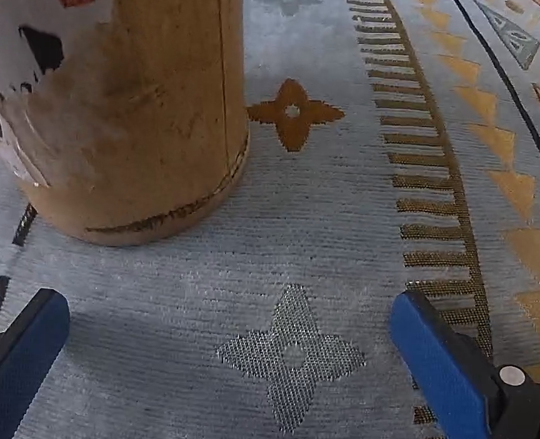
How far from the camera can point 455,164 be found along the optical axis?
148mm

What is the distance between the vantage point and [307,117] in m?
0.159

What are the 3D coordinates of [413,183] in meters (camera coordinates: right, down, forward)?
(0.055, -0.013, 0.143)

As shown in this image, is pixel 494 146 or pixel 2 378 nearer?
pixel 2 378

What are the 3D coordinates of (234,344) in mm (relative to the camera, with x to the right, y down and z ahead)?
(-10, 37, 111)

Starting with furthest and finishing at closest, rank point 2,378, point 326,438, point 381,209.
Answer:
point 381,209
point 326,438
point 2,378

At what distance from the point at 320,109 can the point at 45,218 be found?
0.384ft

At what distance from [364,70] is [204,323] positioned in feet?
0.447

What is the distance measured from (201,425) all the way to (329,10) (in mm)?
217

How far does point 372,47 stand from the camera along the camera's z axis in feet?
0.617

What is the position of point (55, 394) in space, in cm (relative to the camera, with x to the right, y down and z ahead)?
(-6.3, 5.5, 9.8)

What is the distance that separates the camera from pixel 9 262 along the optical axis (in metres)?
0.120

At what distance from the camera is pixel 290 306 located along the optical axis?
11.8cm

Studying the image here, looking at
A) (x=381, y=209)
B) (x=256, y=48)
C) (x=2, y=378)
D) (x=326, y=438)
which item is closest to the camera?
(x=2, y=378)

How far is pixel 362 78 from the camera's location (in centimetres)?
17.4

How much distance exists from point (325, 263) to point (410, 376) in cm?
4.6

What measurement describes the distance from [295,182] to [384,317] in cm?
5.7

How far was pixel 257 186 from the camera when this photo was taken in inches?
5.54

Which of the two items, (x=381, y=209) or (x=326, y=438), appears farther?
(x=381, y=209)

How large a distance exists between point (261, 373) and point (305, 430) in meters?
0.021

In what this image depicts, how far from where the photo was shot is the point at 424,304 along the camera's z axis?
0.102m

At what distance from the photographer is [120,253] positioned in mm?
125

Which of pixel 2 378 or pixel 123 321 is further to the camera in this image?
pixel 123 321
